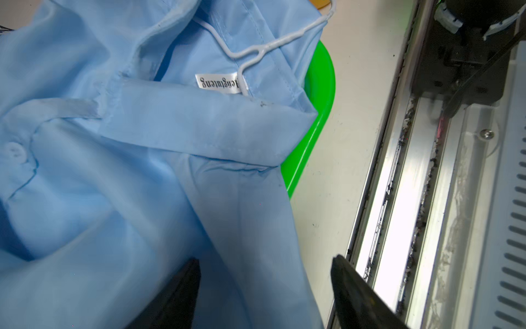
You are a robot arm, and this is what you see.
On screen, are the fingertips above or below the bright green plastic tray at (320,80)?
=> below
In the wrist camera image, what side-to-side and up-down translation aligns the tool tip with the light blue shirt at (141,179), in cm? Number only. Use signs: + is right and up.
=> (-6.7, 3.3)
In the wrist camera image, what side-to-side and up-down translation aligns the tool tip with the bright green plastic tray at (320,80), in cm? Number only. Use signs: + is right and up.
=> (4.4, 7.6)
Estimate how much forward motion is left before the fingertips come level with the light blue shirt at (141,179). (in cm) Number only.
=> 2.5
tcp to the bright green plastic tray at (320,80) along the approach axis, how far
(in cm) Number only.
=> 8.6
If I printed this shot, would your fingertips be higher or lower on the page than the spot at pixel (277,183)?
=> lower
